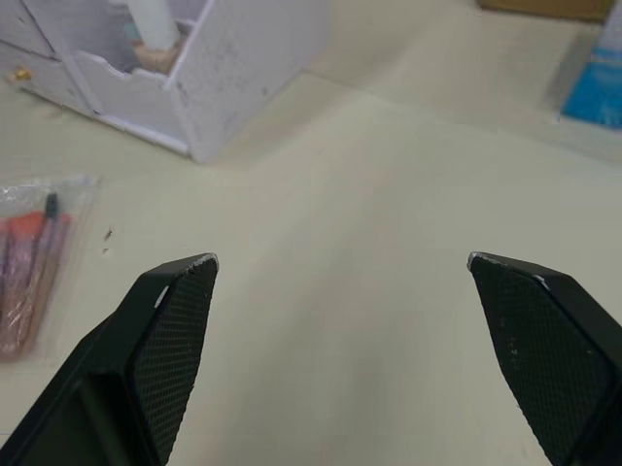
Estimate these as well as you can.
Checking: how far is point (506, 303) from my camera right now (m)? Just the number. -> 0.085
Please estimate how far point (506, 303) lies from point (97, 31). I need it in m. Just the number. -> 0.333
Find the depth of point (555, 100). I need it in m. Just the number. -> 0.293
Is point (290, 129) less than 0.51 m from the camera? Answer yes or no. -> yes
Find the distance between point (333, 101) and the camera. I need it in m. Just the number. -> 0.322
